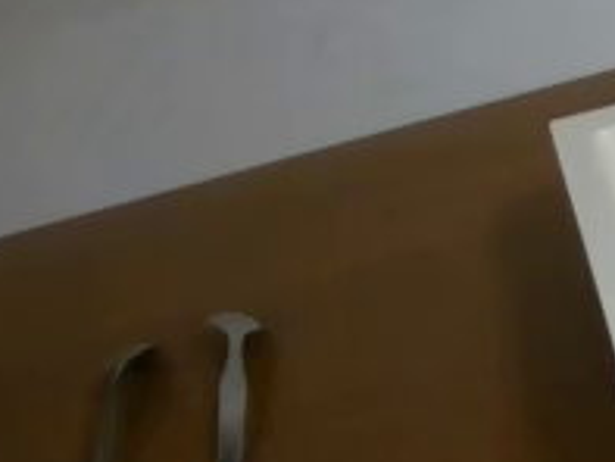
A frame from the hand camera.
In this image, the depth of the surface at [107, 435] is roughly 457 millimeters.
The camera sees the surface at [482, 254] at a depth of 476 millimeters.
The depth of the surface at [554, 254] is 453 millimeters.
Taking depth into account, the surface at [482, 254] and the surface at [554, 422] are 133 millimeters apart.
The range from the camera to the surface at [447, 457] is 365 millimeters.
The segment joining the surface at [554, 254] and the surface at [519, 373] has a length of 83 millimeters.
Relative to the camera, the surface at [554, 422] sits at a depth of 357 millimeters.
